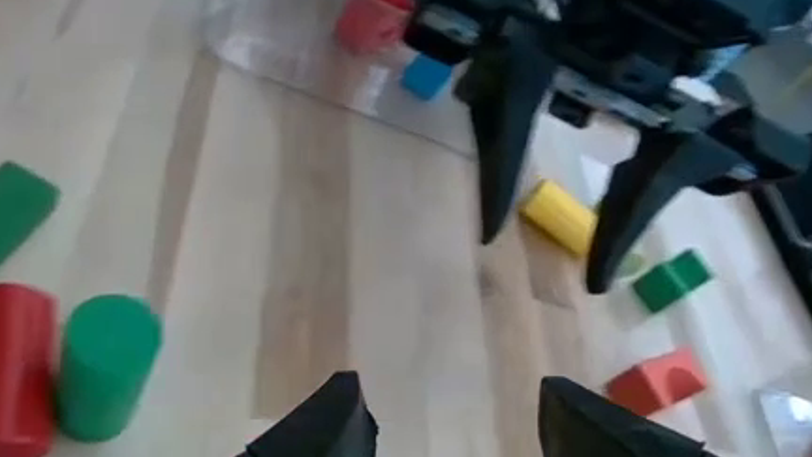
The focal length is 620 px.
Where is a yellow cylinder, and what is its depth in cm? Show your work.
Position in the image: (561, 215)
Edge pixels: (549, 235), (576, 200)
Size in the image = √((576 - 549)² + (235 - 200)²) = 44 px
Real size ≈ 3.2 cm
Depth = focal length · real size / size in the image = 620 · 3.2 / 44 = 45.1 cm
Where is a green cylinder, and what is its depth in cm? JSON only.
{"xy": [113, 328], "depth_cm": 19.6}
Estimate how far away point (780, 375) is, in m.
0.503
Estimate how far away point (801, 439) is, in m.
0.471
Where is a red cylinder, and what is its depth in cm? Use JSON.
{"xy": [4, 386], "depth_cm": 20.2}
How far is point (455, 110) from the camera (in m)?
0.482
